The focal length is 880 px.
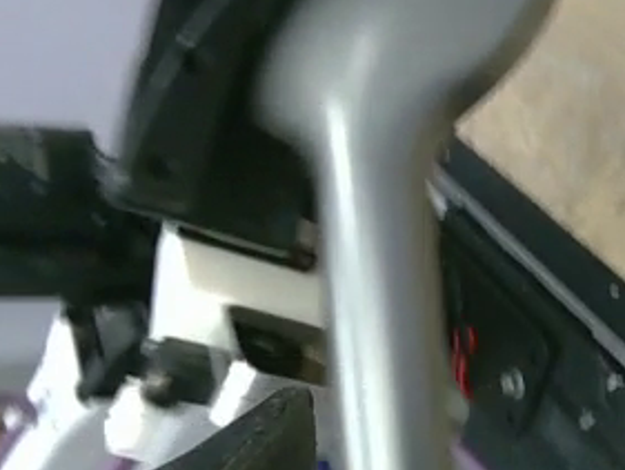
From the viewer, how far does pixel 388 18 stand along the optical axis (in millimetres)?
230

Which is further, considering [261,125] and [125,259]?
[125,259]

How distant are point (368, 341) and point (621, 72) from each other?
0.241m

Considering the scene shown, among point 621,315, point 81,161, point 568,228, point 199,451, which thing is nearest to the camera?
point 199,451

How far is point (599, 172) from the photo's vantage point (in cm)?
41.1

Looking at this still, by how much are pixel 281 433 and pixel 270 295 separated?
0.167 meters

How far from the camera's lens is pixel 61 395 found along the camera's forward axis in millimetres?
448

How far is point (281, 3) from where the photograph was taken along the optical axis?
0.256 m

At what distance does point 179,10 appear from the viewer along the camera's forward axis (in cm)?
27.5

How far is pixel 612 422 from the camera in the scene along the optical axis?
0.401m

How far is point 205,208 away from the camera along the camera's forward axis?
27.3 centimetres

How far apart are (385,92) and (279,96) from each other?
0.126 ft

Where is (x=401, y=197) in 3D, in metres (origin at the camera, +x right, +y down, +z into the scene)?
(0.023, -0.010, 0.227)

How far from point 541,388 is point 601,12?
19.2 centimetres

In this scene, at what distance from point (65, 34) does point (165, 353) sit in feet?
1.481

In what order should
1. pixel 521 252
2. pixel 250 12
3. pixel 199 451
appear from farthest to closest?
pixel 521 252 > pixel 250 12 > pixel 199 451

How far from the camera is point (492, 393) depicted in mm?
482

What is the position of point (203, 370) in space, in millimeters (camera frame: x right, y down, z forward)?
(-31, 40, 267)

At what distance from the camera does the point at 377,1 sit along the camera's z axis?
0.765ft

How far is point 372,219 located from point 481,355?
286 millimetres

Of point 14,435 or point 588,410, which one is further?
point 14,435

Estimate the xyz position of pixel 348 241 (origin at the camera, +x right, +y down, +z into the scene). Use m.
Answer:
(0.010, 0.002, 0.227)

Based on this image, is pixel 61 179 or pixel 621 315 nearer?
pixel 61 179
